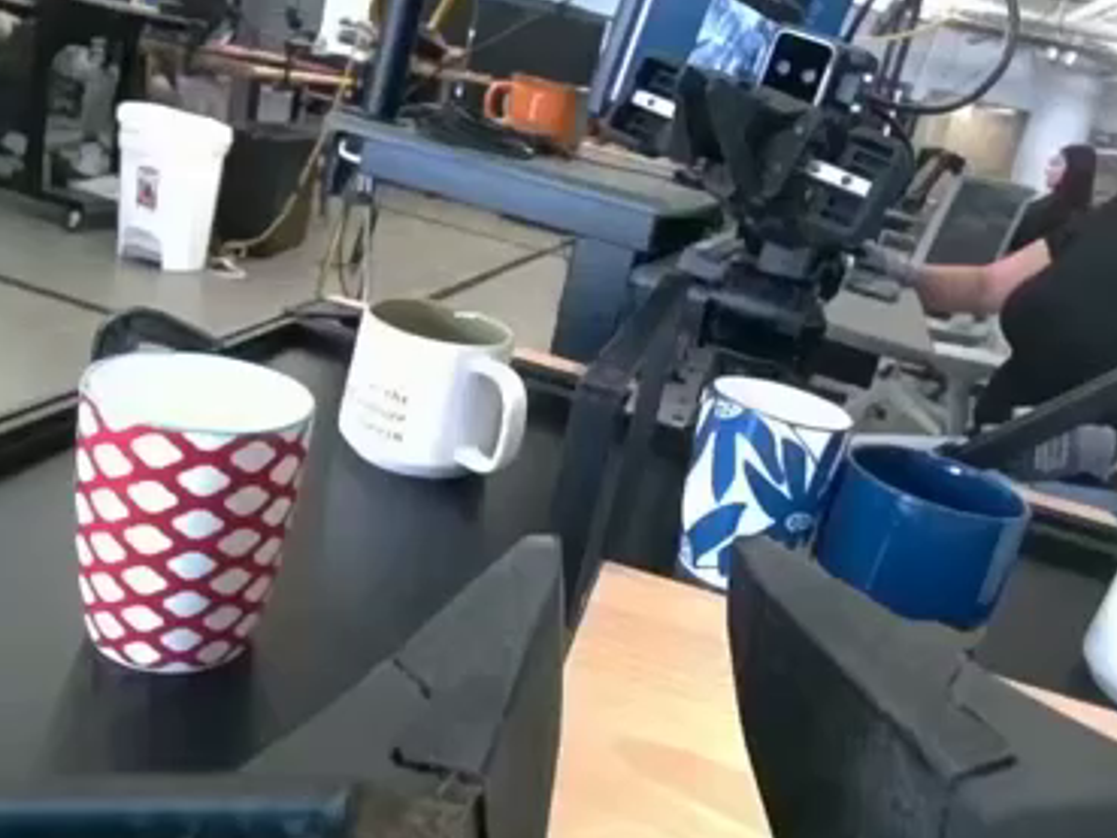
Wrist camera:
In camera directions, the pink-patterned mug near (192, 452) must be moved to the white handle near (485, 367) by 8.3 cm to the right, 4.0 cm up and 26.6 cm forward.
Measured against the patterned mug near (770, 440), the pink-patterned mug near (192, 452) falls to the left in the image.
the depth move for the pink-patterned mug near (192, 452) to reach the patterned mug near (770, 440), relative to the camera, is farther
